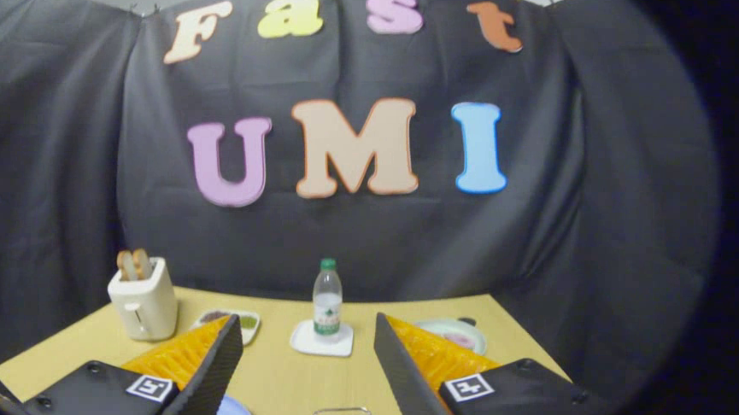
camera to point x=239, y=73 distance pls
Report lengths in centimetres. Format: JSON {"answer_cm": 71.8}
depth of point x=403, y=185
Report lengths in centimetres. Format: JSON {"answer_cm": 77.6}
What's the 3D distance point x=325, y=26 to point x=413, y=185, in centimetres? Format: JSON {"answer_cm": 63.7}
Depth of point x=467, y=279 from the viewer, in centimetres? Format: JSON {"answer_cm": 80.5}
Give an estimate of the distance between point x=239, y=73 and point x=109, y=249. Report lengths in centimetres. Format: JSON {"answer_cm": 88.1}
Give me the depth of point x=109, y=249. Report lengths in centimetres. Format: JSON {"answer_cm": 69.2}
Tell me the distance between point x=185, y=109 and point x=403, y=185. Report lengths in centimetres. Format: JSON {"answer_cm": 75.3}
